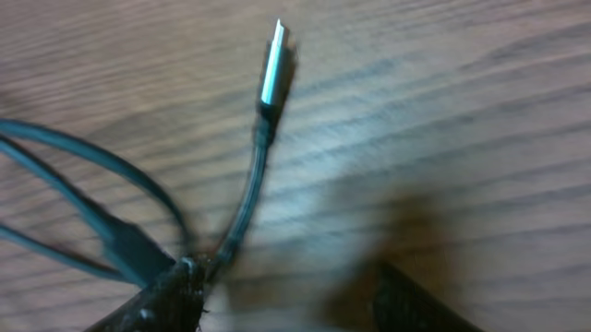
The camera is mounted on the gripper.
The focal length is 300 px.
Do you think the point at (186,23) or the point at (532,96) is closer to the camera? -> The point at (532,96)
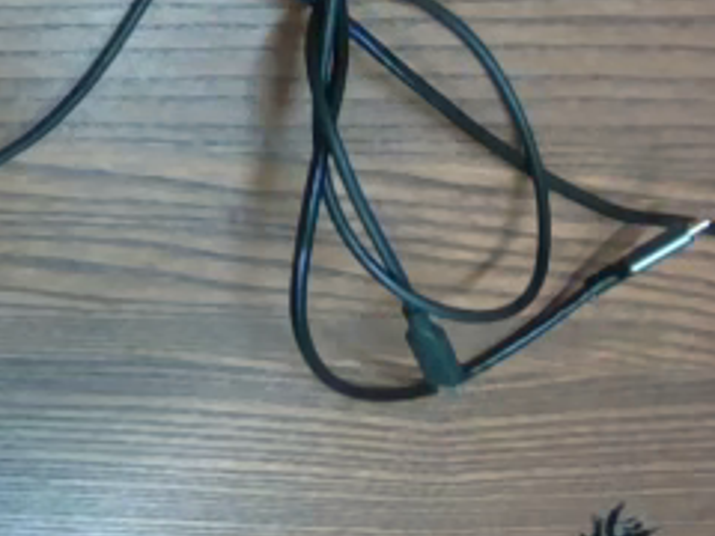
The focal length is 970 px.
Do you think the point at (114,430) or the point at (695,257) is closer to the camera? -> The point at (114,430)
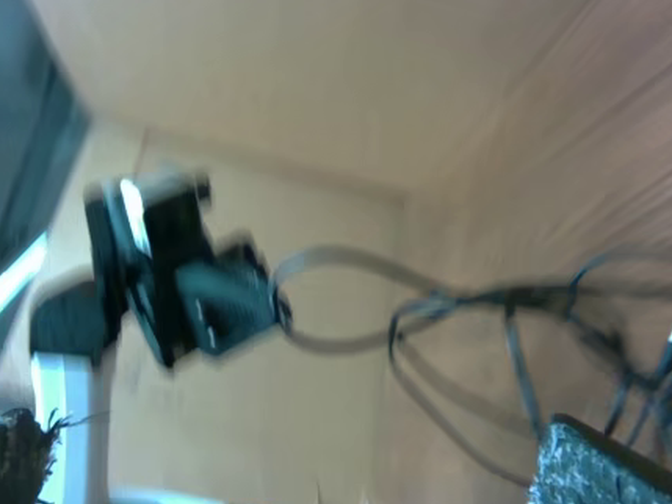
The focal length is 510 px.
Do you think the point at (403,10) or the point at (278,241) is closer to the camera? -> The point at (403,10)
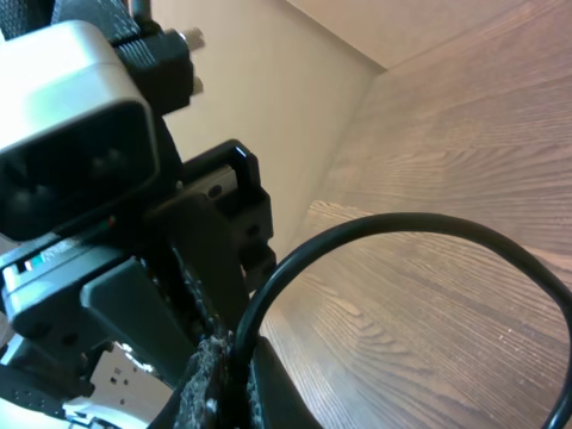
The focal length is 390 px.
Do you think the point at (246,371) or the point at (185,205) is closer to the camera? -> The point at (246,371)
